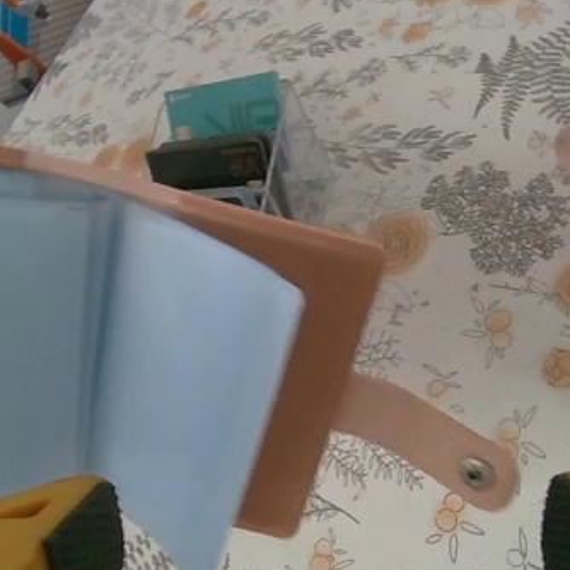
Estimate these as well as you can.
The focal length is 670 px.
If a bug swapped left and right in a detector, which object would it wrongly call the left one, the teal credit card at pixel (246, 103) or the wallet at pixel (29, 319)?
the teal credit card
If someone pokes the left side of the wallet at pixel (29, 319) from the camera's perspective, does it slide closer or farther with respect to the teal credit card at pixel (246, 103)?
closer
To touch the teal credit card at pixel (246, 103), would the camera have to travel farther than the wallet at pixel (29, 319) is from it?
yes
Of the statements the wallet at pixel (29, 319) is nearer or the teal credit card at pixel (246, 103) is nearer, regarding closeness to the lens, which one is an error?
the teal credit card is nearer
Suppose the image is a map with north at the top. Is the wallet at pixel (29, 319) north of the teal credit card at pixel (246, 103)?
no
